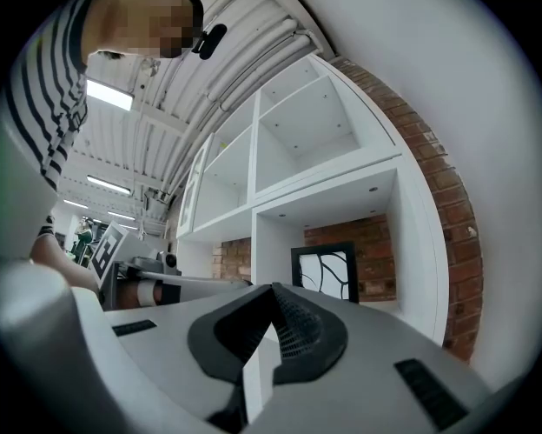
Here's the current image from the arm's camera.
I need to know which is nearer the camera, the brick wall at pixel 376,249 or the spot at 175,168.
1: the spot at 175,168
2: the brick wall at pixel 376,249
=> 2
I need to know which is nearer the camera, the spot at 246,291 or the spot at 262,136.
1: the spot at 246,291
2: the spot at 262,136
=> 1
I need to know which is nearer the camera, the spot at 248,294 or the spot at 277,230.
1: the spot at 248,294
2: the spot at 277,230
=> 1
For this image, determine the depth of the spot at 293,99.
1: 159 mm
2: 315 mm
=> 2
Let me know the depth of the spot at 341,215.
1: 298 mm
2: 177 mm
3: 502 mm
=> 1
